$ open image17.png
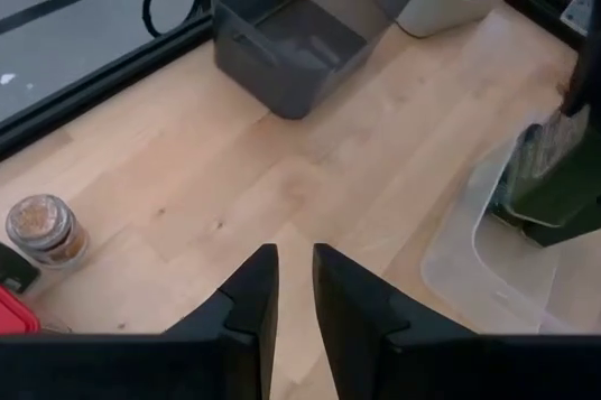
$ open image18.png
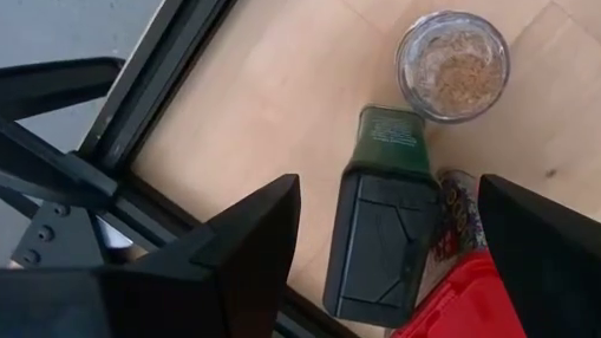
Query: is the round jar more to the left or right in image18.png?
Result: Right
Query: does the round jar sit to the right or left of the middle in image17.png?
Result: Left
